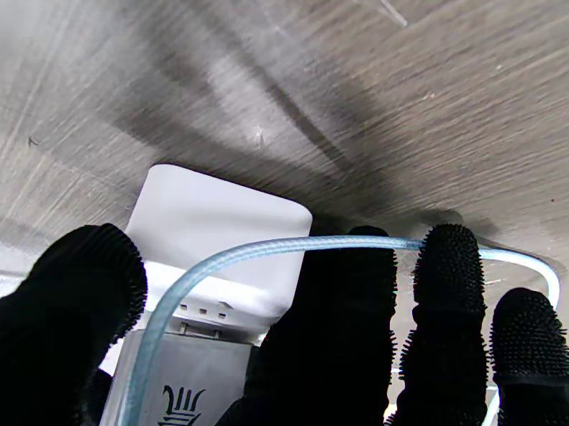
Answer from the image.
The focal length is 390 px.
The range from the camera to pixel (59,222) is 17 cm.
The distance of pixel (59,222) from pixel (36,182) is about 3 cm.
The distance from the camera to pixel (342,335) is 9 cm.
